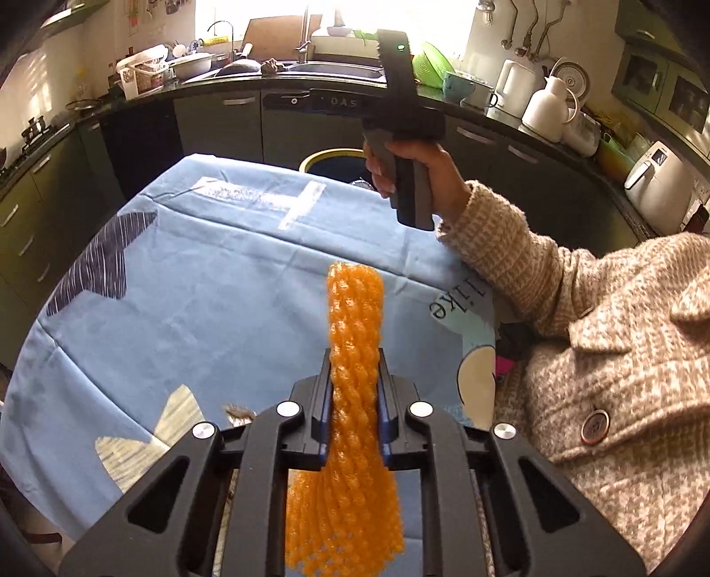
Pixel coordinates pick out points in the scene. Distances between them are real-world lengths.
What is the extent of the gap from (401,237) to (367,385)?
11.15 inches

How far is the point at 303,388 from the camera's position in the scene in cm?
9.1

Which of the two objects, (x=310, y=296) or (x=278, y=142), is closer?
(x=310, y=296)

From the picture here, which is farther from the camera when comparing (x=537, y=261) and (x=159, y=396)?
(x=537, y=261)

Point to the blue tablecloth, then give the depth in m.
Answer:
[200,284], 0.269 m

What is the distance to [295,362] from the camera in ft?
0.77

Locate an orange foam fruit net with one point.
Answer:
(353,337)

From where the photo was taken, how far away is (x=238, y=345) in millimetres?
236

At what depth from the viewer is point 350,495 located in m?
0.08

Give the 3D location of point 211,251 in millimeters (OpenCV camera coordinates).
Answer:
(-171, -48, 297)

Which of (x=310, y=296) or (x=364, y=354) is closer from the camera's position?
(x=364, y=354)

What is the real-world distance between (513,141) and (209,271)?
0.89m

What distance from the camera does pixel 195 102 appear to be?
2.269 ft

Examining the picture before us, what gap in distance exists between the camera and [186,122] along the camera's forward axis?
75.9 centimetres

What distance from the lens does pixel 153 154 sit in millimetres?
882

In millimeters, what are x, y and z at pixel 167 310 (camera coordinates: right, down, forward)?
(-198, 21, 243)

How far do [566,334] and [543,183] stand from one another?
0.73m

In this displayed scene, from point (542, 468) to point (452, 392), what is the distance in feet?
0.66

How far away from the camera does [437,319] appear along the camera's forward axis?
28.1 centimetres

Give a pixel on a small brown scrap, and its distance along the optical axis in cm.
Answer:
(238, 412), 20.1 cm
